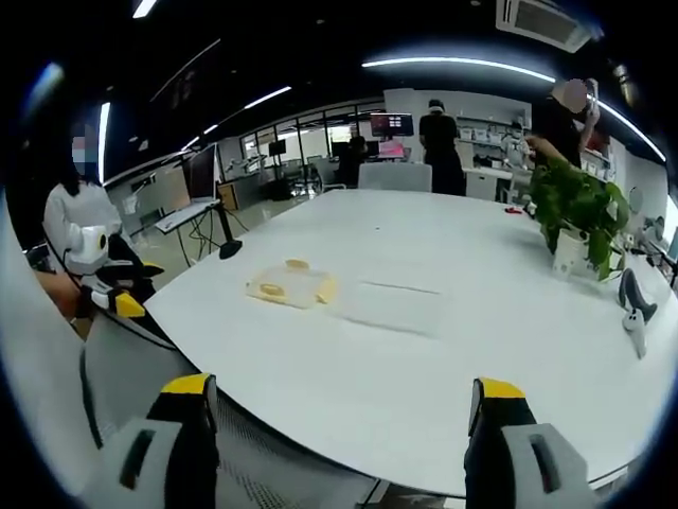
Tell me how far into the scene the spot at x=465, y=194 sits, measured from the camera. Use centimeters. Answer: 224 centimeters from the camera.
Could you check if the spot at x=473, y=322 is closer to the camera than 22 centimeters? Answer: no
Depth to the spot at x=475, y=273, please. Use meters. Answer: 0.42 meters.
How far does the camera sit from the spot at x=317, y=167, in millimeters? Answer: Roughly 2451 millimeters from the viewpoint.
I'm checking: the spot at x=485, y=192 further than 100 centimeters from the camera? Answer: yes
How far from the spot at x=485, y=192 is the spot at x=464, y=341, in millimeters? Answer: I'd say 2718 millimeters.
